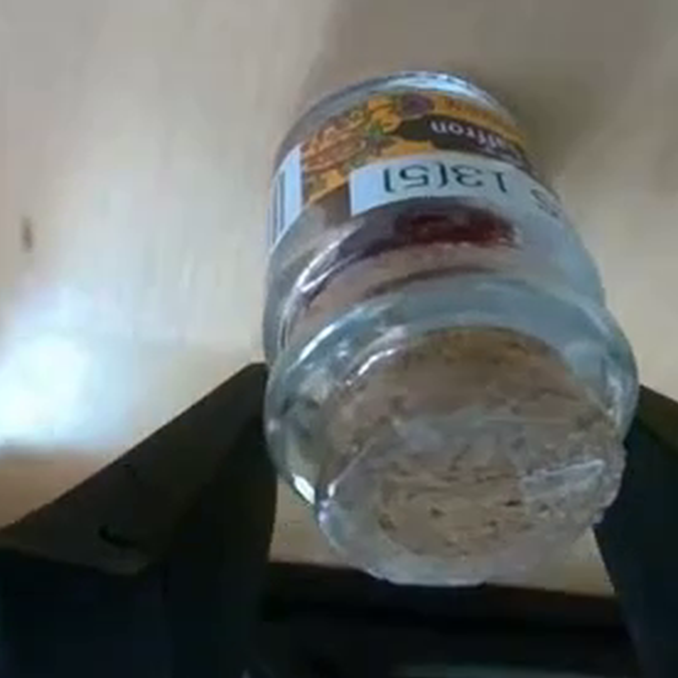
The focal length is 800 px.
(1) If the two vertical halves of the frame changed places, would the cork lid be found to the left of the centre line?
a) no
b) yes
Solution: b)
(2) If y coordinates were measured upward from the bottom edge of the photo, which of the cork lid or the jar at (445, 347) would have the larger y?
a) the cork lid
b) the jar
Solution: b)
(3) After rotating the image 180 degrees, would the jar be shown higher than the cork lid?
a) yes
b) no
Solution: b)
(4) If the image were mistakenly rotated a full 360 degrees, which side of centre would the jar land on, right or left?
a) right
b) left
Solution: a)
